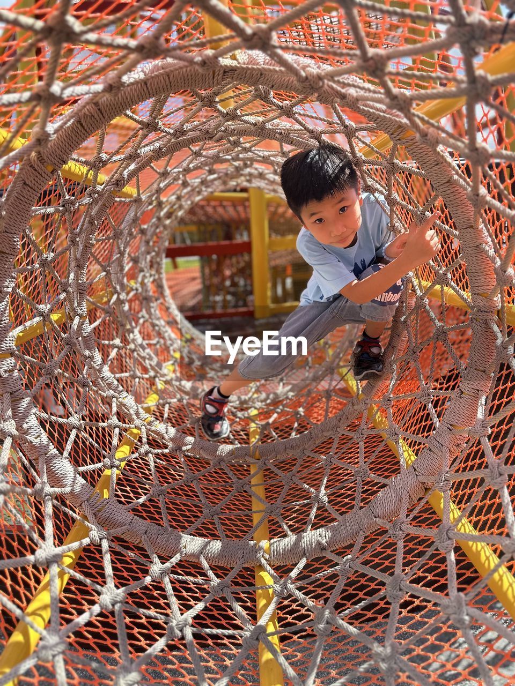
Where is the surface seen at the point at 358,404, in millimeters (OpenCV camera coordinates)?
(308, 188, 1454)

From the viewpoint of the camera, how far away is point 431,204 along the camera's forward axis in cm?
92

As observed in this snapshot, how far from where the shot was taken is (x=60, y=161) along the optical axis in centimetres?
76

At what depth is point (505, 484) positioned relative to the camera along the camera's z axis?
74 cm

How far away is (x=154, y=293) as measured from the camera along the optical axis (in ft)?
9.64

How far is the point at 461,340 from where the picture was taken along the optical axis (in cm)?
173

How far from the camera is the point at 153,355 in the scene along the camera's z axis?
205 centimetres

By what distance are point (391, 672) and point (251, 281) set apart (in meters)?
3.66

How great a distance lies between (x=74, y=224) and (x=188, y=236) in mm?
3130

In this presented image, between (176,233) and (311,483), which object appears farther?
(176,233)

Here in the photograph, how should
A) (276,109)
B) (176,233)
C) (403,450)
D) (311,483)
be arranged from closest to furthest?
(276,109) → (403,450) → (311,483) → (176,233)

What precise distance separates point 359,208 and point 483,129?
464 millimetres

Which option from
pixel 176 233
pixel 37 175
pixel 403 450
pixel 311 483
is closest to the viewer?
pixel 37 175

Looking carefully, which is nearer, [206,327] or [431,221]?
[431,221]

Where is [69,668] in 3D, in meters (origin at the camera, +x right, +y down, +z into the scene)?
(-0.30, 0.52, 0.75)

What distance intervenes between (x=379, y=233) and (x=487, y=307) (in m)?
0.40

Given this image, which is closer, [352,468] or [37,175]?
[37,175]

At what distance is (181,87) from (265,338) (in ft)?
2.71

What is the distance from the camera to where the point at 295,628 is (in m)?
0.81

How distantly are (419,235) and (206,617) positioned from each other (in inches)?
36.2

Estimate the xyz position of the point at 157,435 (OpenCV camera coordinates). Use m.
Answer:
(-0.33, 0.31, 1.56)

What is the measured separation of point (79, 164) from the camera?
1.23 metres

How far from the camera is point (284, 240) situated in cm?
353
